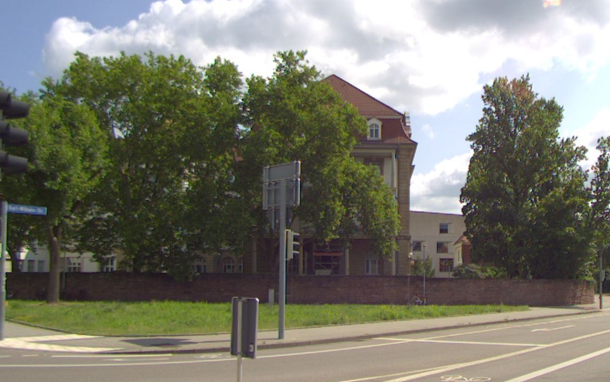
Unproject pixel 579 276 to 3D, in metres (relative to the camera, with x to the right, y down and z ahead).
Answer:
(26.73, 7.85, 54.16)

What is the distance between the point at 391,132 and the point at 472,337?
45.5 meters

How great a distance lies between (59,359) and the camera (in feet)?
40.0

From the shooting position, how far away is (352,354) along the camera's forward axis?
12575mm

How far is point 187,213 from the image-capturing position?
4965 cm

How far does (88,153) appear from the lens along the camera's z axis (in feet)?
113

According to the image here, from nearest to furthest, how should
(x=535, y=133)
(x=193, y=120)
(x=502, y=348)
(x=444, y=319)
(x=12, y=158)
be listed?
(x=12, y=158), (x=502, y=348), (x=444, y=319), (x=193, y=120), (x=535, y=133)

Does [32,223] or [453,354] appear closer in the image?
[453,354]

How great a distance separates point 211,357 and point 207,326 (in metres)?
6.17

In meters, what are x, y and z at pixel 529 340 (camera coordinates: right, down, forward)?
(6.07, 3.86, 15.07)

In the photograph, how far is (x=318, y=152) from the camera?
44.8 m

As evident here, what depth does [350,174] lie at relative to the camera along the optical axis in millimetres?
47643

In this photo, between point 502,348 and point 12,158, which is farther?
point 502,348

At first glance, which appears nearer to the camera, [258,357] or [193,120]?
[258,357]

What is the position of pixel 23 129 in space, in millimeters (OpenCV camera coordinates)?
(-2695, -542, 6271)

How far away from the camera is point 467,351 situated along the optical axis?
41.7ft

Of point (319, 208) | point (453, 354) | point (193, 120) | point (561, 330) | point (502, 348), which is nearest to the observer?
point (453, 354)

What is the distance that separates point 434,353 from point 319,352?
2629mm

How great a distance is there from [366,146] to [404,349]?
147ft

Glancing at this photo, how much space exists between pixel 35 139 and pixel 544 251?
4006 cm

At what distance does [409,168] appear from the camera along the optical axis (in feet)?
241

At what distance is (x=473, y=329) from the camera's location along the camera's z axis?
1967cm

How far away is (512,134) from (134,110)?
37276mm
